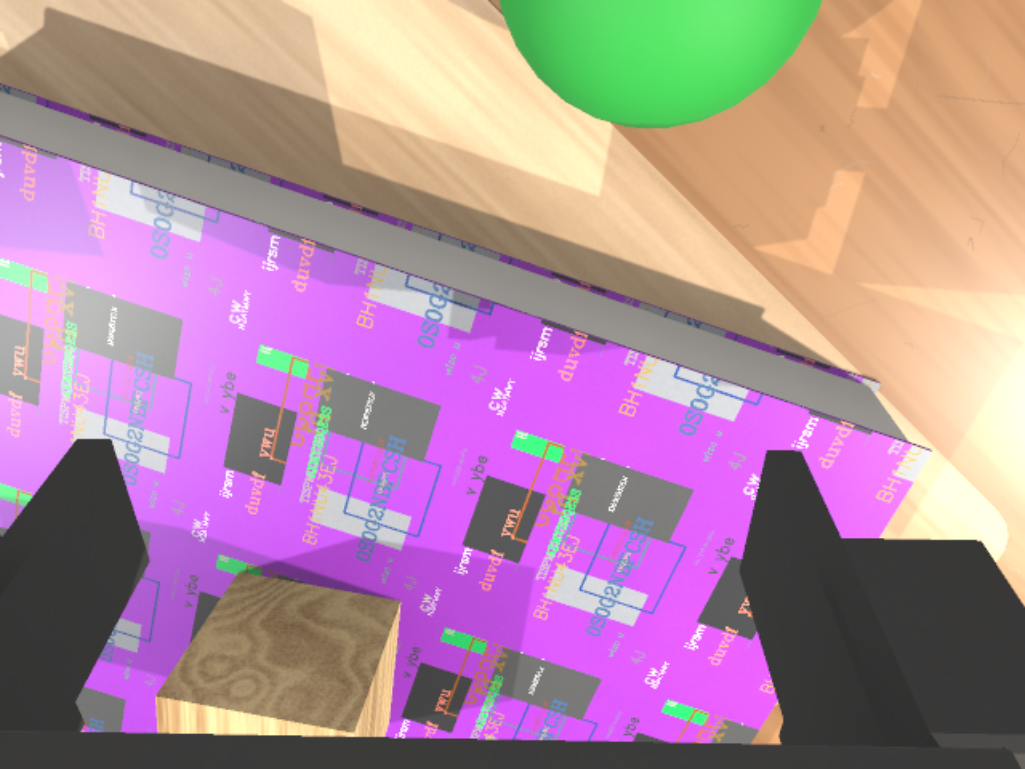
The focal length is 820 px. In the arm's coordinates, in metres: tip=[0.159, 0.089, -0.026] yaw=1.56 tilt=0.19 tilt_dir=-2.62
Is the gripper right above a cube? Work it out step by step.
Cube: at (285, 664)
Where the gripper would land: (487, 373)
Offset right in the image ≈ -0.036 m
Offset up in the image ≈ -0.053 m
Image right, in the arm's axes = (cos(yaw), sin(yaw)) = (cos(1.56), sin(1.56)) = (0.011, 1.000)
Image up, in the arm's axes = (-sin(yaw), cos(yaw)) = (-1.000, 0.011)
Move = offset right * image right + offset up * image up = -0.036 * (0.011, 1.000) + (-0.053) * (-1.000, 0.011) = (0.053, -0.037) m
New position = tip + move = (0.159, 0.089) + (0.053, -0.037) = (0.212, 0.052) m
Distance to move = sqrt(0.053^2 + (-0.037)^2) = 0.065 m
Lined up (within 0.02 m)? 0.065 >= 0.02, so no
